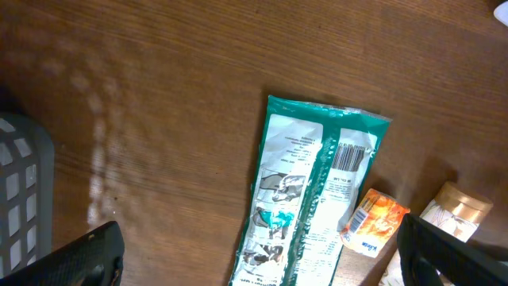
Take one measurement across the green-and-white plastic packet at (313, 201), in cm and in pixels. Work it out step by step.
Actual size ≈ 12.8 cm
Opposite edges: (252, 188), (353, 210)
Apparent size = √((353 − 252)² + (210 − 188)²) = 103 px
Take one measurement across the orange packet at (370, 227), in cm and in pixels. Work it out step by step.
Actual size ≈ 7.7 cm
Opposite edges: (355, 250), (391, 198)
Apparent size = √((391 − 355)² + (250 − 198)²) = 63 px
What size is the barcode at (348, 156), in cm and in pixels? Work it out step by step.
Actual size ≈ 3.0 cm
Opposite edges: (345, 170), (352, 144)
Apparent size = √((352 − 345)² + (170 − 144)²) = 27 px
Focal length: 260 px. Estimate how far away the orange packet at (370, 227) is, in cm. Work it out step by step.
Depth = focal length × actual size / apparent size = 260 × 7.7 / 63 = 31.8 cm
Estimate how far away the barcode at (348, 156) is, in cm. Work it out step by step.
Depth = focal length × actual size / apparent size = 260 × 3.0 / 27 = 28.9 cm
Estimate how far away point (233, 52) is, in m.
0.273
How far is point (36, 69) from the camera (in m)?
0.269
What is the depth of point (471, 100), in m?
0.296
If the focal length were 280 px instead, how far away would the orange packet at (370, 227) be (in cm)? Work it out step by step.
Depth = focal length × actual size / apparent size = 280 × 7.7 / 63 = 34.2 cm
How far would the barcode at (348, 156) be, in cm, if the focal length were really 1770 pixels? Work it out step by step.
Depth = focal length × actual size / apparent size = 1770 × 3.0 / 27 = 196.7 cm
